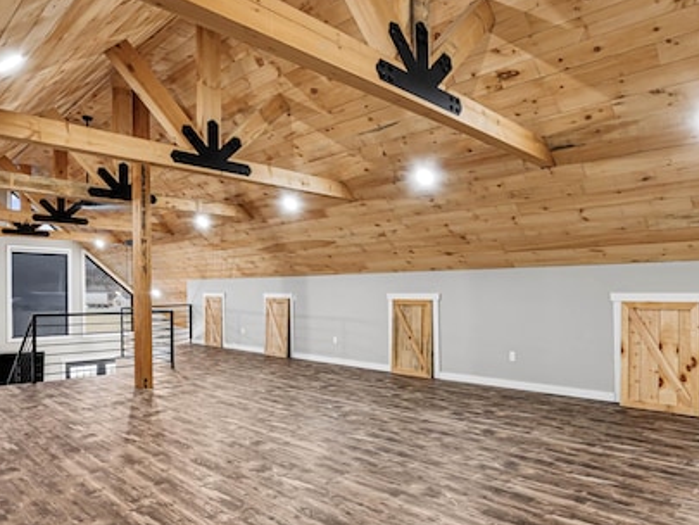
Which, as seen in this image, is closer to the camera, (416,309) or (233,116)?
(233,116)

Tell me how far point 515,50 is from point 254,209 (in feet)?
17.1

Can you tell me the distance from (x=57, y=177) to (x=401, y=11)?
21.0 feet

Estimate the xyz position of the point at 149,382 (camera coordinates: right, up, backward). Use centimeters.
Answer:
(-270, -164, -676)

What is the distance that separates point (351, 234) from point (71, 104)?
4.12 meters

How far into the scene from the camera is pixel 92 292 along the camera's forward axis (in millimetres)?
13358

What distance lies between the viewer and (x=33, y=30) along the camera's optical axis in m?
2.42

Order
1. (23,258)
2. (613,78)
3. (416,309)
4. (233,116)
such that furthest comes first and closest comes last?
(23,258) → (416,309) → (233,116) → (613,78)

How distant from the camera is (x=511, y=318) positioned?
6.88 m

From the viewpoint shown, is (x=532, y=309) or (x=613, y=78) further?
(x=532, y=309)

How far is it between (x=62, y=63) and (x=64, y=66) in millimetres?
200

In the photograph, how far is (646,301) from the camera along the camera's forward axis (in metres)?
5.75

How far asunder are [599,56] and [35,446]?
5.58 metres

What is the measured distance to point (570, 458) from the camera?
399 centimetres

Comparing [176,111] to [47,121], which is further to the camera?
[176,111]

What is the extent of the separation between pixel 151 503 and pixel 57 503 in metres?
0.59

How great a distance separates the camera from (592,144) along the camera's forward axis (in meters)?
4.51

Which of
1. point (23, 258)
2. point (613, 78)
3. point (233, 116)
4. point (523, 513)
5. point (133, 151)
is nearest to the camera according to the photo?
point (523, 513)

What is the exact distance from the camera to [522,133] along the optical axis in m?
4.39

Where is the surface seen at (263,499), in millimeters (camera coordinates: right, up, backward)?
(-566, -1566, -3226)

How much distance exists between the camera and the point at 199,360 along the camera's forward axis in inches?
383

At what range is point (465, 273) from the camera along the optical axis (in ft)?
24.5

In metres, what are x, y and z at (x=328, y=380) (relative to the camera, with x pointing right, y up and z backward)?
(-0.31, -1.82, -7.58)
